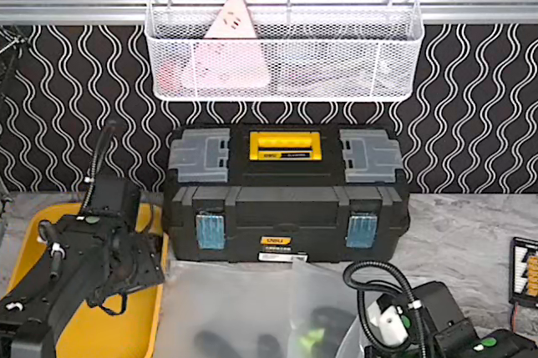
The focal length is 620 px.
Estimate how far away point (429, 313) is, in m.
0.690
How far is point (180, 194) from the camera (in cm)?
99.9
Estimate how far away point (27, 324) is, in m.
0.541
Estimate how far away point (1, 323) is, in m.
0.539
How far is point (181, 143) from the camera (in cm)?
107.4
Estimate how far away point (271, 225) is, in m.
1.026
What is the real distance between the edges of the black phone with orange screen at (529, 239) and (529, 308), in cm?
13.8
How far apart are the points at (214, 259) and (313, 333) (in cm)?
23.0
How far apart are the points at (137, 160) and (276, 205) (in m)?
0.359
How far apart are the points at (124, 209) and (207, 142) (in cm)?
31.2
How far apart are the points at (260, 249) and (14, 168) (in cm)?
53.1
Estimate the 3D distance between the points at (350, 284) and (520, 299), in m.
0.474
